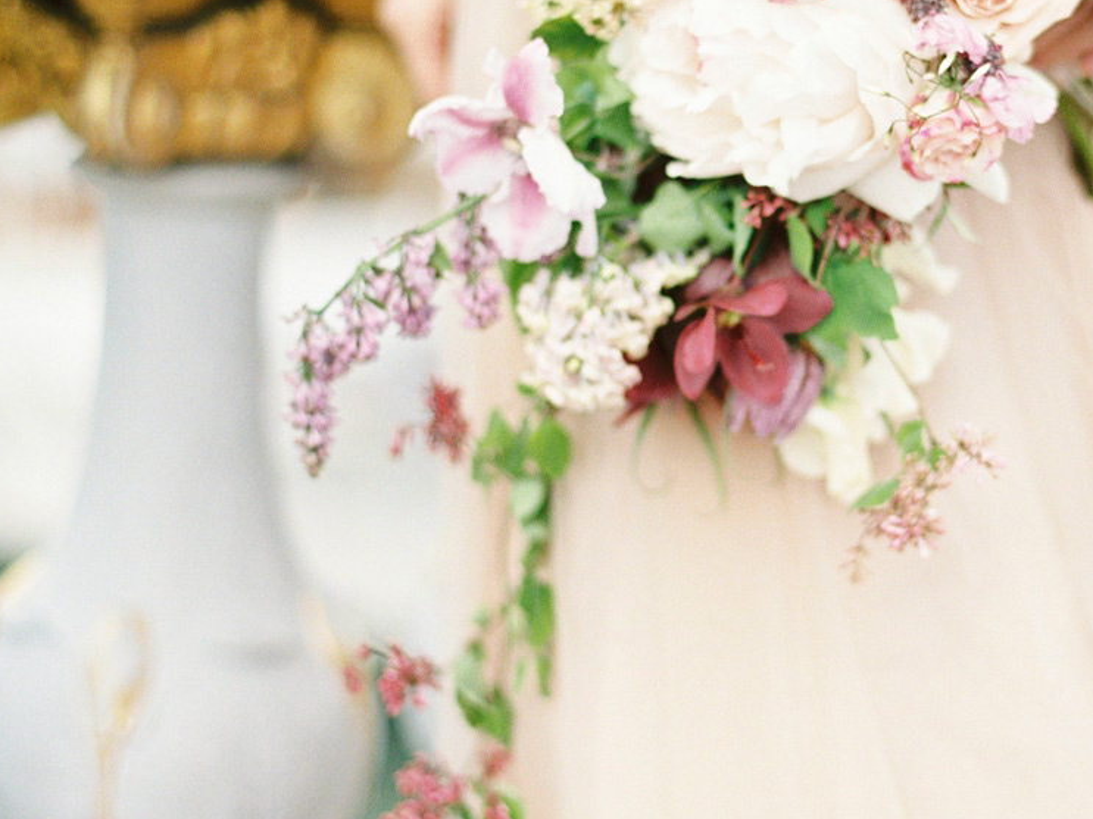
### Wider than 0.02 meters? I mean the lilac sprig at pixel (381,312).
Yes.

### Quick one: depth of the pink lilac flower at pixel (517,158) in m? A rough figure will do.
Around 1.6 meters.

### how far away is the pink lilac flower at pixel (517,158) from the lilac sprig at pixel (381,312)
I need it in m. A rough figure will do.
Around 0.1 meters.

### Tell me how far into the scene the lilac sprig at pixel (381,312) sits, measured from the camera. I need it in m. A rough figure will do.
Around 1.6 meters.

